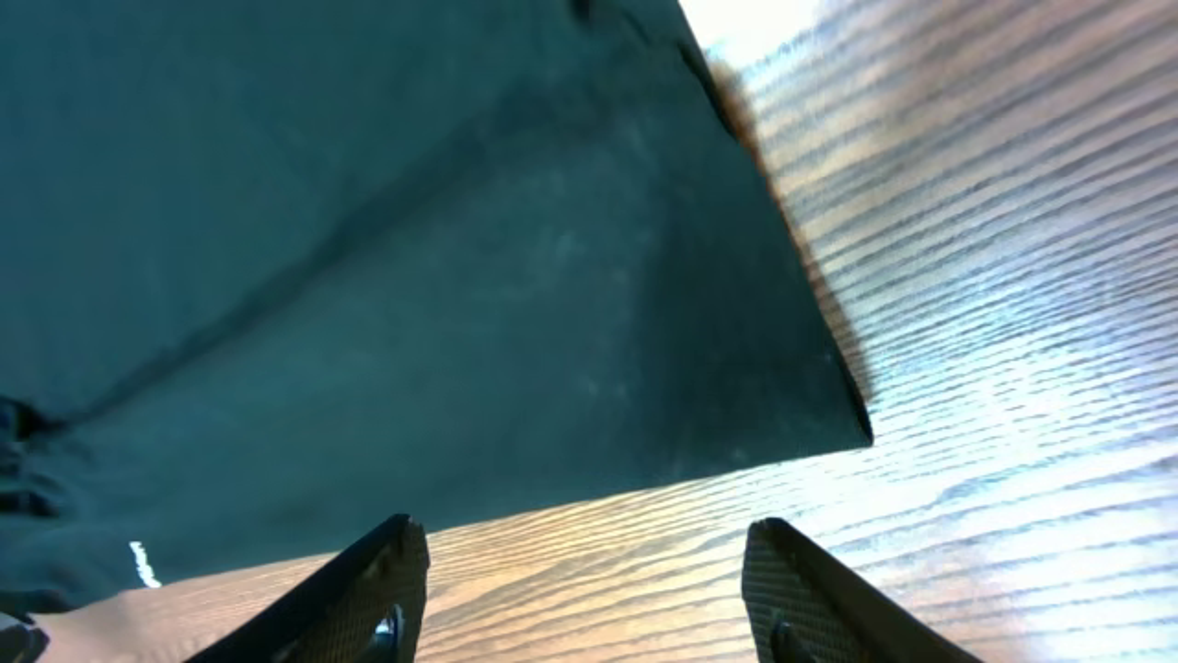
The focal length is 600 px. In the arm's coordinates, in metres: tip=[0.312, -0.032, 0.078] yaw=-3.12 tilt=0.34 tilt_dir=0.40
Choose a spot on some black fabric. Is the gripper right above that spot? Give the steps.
Black fabric: pixel (402, 284)
Spot straight below the gripper: (684, 301)
Offset right in the image: about -0.093 m
Offset up in the image: about -0.012 m (measured parallel to the ground, though from here the point appears above the landing spot)
Image right, in the arm's axes = (cos(yaw), sin(yaw)) = (cos(-3.12), sin(-3.12)) = (-1.000, -0.022)
Image up, in the arm's axes = (-sin(yaw), cos(yaw)) = (0.022, -1.000)
Move = offset right * image right + offset up * image up = -0.093 * (-1.000, -0.022) + (-0.012) * (0.022, -1.000) = (0.093, 0.014) m
Target = tip + move = (0.312, -0.032) + (0.093, 0.014) = (0.405, -0.018) m
Distance to move = sqrt(0.093^2 + 0.014^2) = 0.094 m
Lined up (within 0.02 m)? 0.094 >= 0.02, so no
